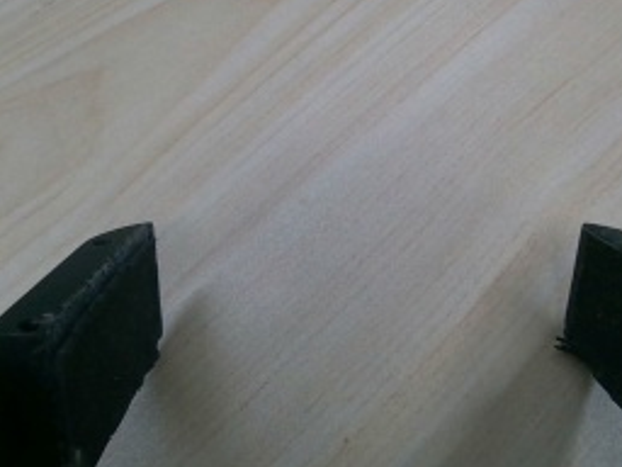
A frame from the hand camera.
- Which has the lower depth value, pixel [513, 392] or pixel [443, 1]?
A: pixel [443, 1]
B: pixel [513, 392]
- B: pixel [513, 392]
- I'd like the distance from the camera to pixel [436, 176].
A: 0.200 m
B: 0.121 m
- B: 0.121 m
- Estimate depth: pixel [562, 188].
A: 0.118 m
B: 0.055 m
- A: 0.118 m
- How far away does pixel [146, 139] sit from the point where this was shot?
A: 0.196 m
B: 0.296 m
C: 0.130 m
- C: 0.130 m
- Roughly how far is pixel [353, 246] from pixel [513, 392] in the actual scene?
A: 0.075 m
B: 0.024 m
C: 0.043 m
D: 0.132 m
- C: 0.043 m
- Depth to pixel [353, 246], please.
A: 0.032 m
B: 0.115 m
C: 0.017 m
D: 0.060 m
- B: 0.115 m
